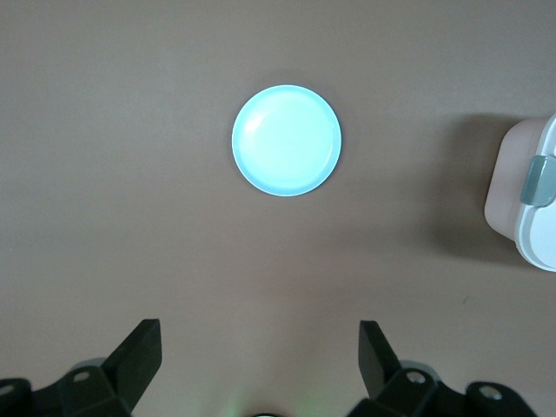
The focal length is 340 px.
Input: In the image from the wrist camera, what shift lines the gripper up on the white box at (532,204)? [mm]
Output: 340 right, 48 up
